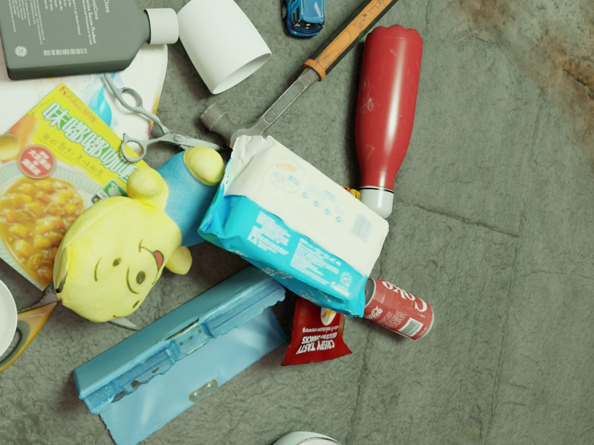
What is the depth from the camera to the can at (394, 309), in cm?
72.4
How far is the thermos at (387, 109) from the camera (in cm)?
71.4
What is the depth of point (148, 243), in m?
0.529
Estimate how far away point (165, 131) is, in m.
0.621
